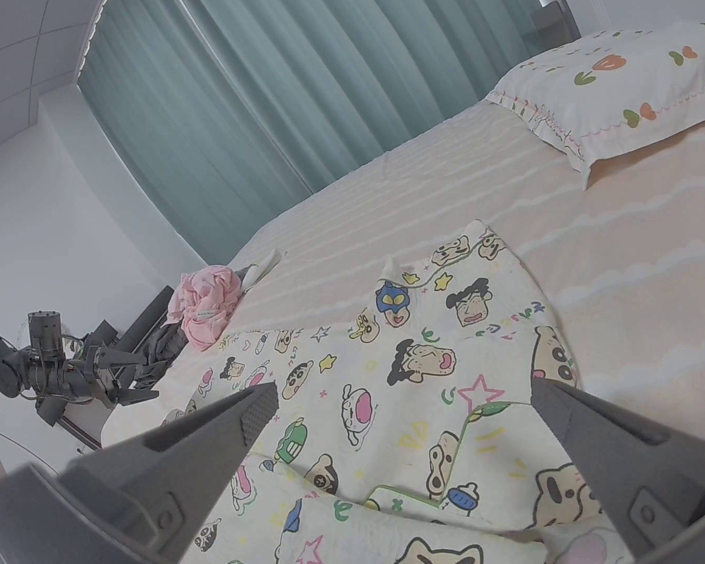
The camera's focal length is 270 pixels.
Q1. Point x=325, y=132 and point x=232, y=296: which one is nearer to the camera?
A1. Point x=232, y=296

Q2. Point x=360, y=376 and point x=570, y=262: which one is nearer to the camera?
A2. Point x=570, y=262

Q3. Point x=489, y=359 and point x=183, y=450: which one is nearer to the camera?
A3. Point x=183, y=450

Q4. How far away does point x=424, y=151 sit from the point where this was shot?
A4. 74 centimeters

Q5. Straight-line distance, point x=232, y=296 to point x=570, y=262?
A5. 76 centimeters

